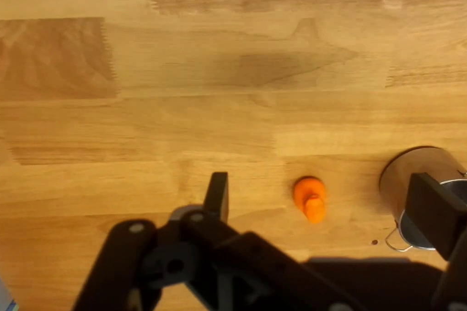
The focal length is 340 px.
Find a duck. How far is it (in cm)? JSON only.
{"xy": [309, 194], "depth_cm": 37.3}
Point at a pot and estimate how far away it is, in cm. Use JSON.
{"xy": [399, 179], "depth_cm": 35.1}
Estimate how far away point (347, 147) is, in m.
0.372
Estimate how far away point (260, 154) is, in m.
0.373
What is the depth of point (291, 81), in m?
0.331
